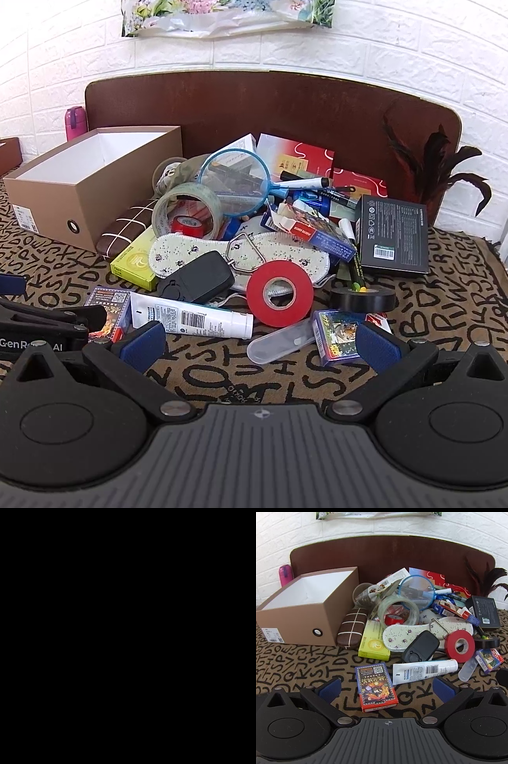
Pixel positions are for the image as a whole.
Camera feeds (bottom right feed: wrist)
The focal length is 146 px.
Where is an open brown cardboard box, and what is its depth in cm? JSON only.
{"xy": [308, 620], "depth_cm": 28.3}
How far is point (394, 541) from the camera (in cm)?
40.9
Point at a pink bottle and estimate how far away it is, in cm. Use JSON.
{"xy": [286, 575], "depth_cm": 45.0}
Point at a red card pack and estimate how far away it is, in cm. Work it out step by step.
Pixel: (377, 686)
Edge pixels: (358, 690), (392, 683)
Size in pixels = √((392 − 358)² + (690 − 683)²) = 35 px
Real size ≈ 5.9 cm
Distance from the camera = focal length × real size / size in pixels = 146 × 5.9 / 35 = 24.6 cm
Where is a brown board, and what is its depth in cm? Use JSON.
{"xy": [391, 554], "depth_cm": 44.2}
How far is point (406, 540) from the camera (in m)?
0.404
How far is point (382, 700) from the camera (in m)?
0.219
